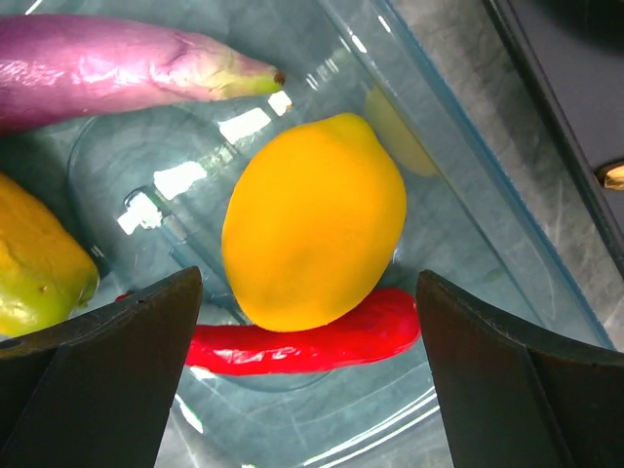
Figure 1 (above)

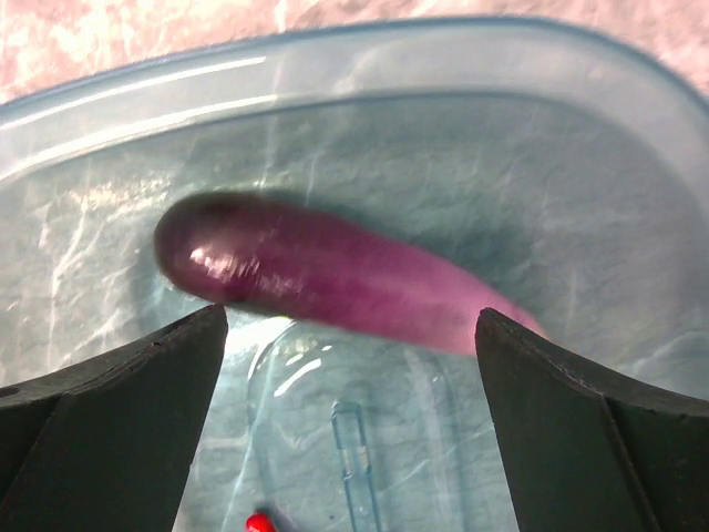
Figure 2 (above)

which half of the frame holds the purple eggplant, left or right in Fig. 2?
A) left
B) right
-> A) left
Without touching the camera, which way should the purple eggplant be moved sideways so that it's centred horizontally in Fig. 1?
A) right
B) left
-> A) right
